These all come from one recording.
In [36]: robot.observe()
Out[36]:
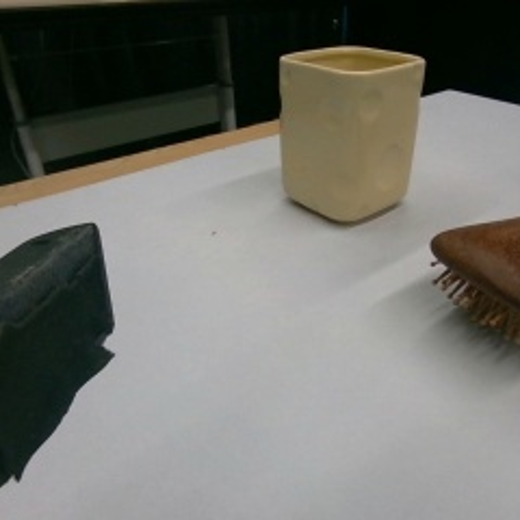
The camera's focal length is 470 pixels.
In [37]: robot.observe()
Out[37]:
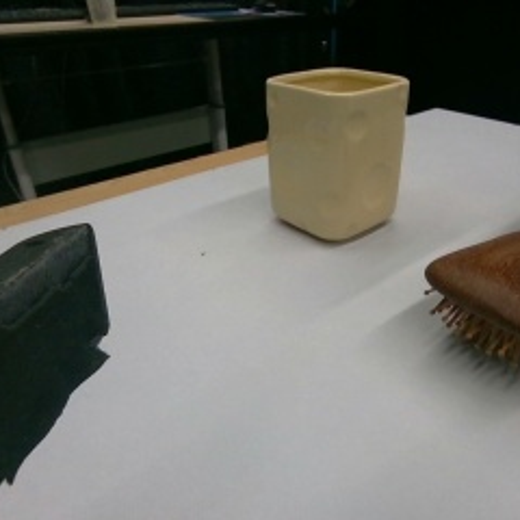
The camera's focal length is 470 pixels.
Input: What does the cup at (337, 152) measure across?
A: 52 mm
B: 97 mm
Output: B
